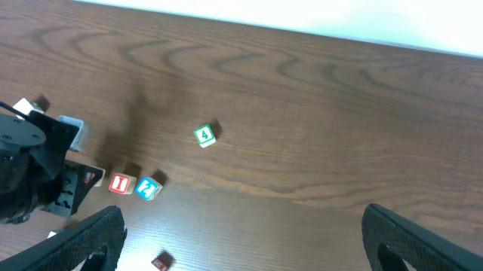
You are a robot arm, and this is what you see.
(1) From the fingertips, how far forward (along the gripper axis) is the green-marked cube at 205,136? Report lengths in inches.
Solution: 12.9 in.
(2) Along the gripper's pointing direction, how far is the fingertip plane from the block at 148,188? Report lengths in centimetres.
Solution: 27.2 cm.
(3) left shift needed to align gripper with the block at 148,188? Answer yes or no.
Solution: Yes.
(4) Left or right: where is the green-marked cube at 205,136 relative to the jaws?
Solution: Left.
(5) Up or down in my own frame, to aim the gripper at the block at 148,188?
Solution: Down.
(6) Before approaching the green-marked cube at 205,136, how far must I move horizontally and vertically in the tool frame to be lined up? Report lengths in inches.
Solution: Left: 2.5 in; down: 4.6 in.
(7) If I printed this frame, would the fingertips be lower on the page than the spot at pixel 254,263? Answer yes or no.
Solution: No.
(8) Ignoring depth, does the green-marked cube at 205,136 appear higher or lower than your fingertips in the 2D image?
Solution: Higher.
